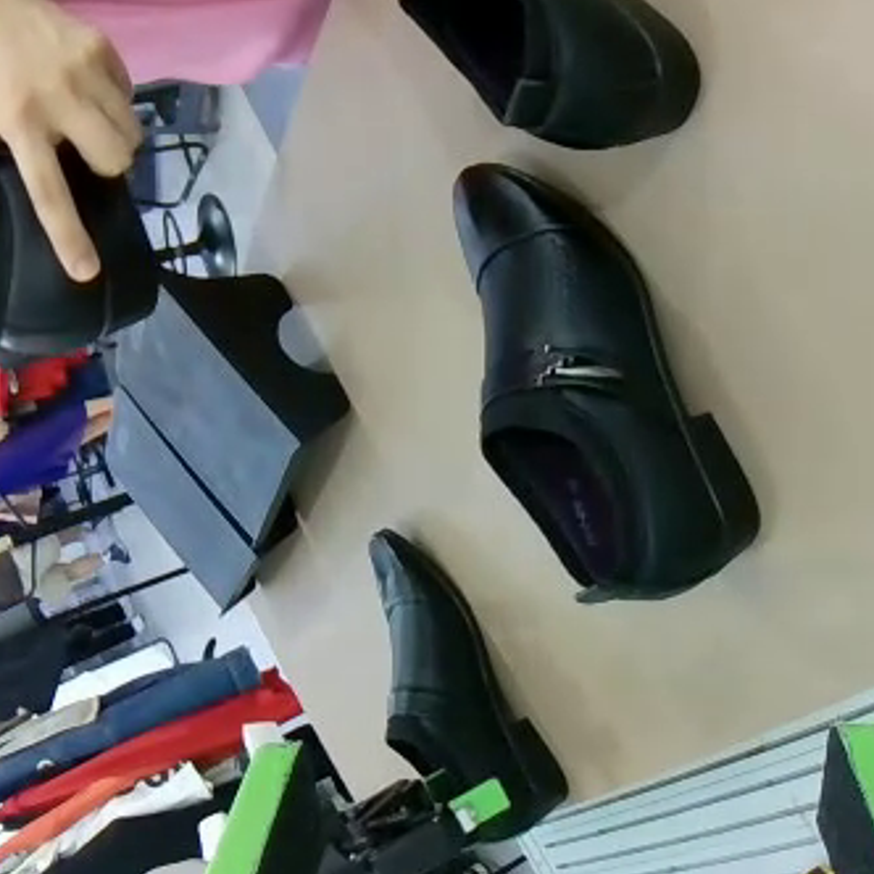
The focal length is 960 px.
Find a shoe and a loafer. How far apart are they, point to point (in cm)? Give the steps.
Shoe: at (635, 488), depth ≈ 45.5 cm
Loafer: at (454, 725), depth ≈ 71.1 cm
Offset across the image ≈ 21.4 cm
Depth offset = 71.1 − 45.5 = 25.6 cm
Distance = √(offset across the image² + depth offset²) = √(21.4² + 25.6²) = 33.4 cm
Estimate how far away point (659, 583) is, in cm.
46.4
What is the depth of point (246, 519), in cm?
93.1
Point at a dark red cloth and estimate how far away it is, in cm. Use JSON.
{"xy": [201, 738], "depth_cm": 191.5}
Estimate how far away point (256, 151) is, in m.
2.857
